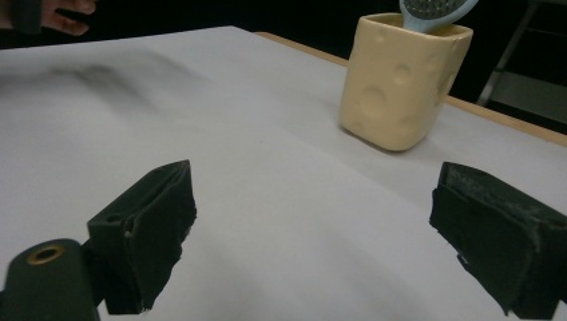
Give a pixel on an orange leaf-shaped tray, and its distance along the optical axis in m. not in frame
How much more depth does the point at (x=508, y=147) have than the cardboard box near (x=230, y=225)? no cardboard box visible
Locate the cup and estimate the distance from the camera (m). (x=401, y=83), 0.24m
